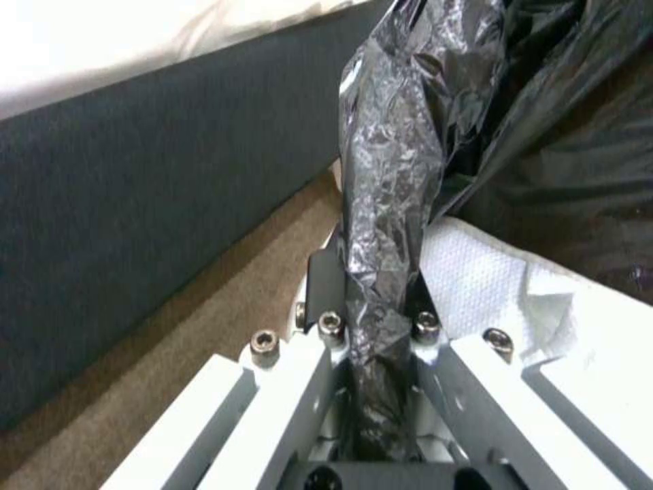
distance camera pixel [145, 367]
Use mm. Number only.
476
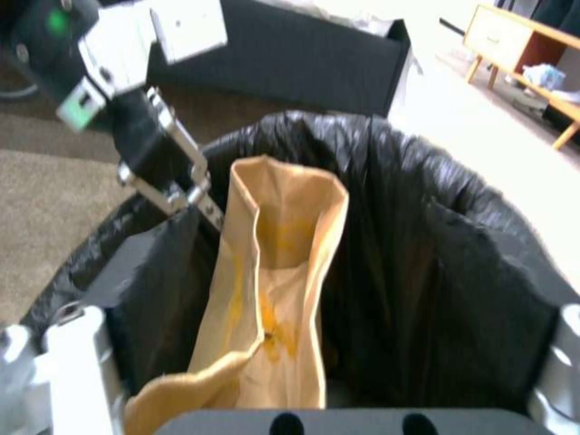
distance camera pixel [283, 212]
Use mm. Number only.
214
